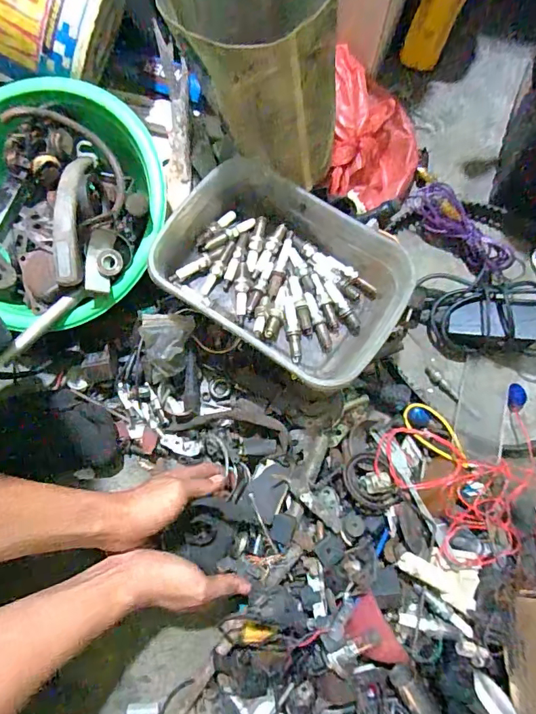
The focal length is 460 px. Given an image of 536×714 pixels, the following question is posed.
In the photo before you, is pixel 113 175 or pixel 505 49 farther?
pixel 505 49

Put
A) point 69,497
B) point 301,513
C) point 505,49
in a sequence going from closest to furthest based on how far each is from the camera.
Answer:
point 69,497 → point 301,513 → point 505,49

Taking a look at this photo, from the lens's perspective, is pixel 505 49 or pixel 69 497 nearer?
pixel 69 497

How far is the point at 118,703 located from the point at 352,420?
1.316 feet

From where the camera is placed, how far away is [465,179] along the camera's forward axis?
661 millimetres

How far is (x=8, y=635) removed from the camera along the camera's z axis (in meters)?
0.34

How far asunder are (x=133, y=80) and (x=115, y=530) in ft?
1.87

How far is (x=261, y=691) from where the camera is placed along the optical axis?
1.566ft

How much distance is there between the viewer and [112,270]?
1.535 feet

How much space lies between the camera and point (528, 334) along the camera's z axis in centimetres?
56.9

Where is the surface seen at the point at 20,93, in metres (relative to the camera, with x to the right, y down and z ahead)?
(-0.278, -0.295, 0.492)

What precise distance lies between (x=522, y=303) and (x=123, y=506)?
19.68 inches

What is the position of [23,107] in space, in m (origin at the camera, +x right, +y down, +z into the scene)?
(-0.264, -0.268, 0.471)

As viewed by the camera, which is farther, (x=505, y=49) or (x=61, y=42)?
(x=505, y=49)

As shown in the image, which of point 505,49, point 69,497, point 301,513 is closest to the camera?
point 69,497

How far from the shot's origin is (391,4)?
1.807 ft

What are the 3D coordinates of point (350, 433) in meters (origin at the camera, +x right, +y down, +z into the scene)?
(0.093, 0.089, 0.552)

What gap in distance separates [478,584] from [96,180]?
0.59 meters

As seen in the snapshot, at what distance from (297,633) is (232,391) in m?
0.26

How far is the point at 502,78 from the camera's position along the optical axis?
2.302 ft

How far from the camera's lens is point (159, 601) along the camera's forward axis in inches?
16.28

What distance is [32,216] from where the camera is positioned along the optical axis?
498 millimetres

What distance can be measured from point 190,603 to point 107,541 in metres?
0.10
